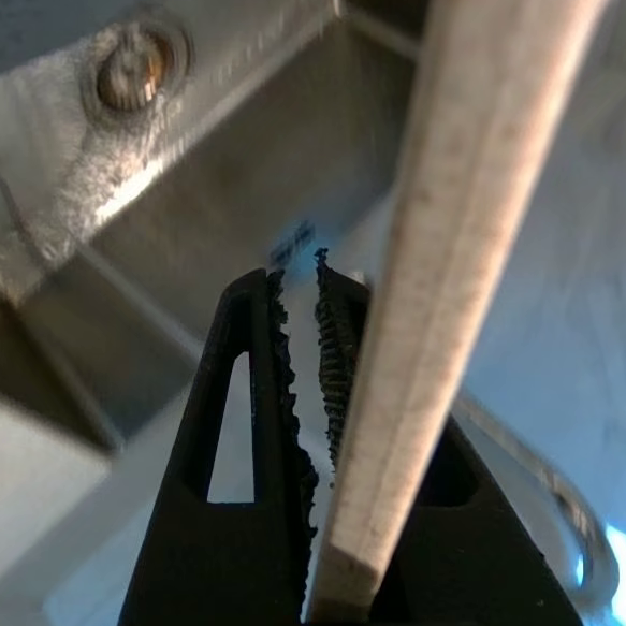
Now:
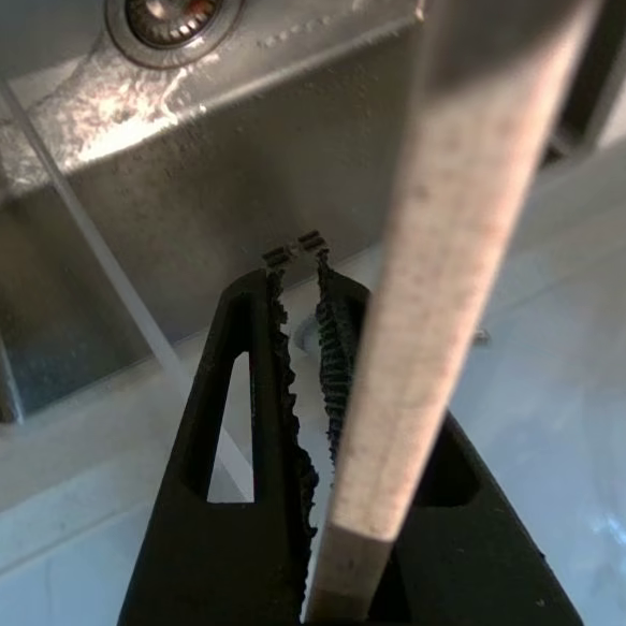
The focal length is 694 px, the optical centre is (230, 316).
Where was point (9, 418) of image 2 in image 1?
[113, 449]
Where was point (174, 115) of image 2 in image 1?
[160, 161]
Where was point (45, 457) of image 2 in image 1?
[149, 470]
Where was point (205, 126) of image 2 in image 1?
[188, 160]
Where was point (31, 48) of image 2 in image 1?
[36, 154]
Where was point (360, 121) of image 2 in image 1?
[314, 119]
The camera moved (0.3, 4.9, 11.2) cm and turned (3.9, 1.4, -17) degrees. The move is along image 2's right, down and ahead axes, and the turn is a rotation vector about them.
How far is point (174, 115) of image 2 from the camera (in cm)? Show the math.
Same point in image 1: (160, 161)
Lens distortion: small
Without the rotation = (160, 161) rotated by (-3.9, -1.4, 17) degrees = (185, 193)
Parallax in y = 193 − 115 = 78 px
Pixels from centre = 193 − 316 = -123 px
Depth = (focal length × move down − pixels from centre × move ahead) ÷ parallax = (694 × 4.9 − (-123) × 11.2) ÷ 78 = (3400.6 − (-1377.6)) ÷ 78 = 4778.2 ÷ 78 = 61.3 cm
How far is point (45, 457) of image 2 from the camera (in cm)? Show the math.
Same point in image 1: (149, 470)
Lens distortion: small
Without the rotation = (149, 470) rotated by (-3.9, -1.4, 17) degrees = (81, 487)
Parallax in x = 81 − 45 = 36 px
Pixels from centre = 81 − 230 = -149 px
Depth = (focal length × move right − pixels from centre × move ahead) ÷ parallax = (694 × 0.3 − (-149) × 11.2) ÷ 36 = (208.2 − (-1668.8)) ÷ 36 = 1877 ÷ 36 = 52.1 cm
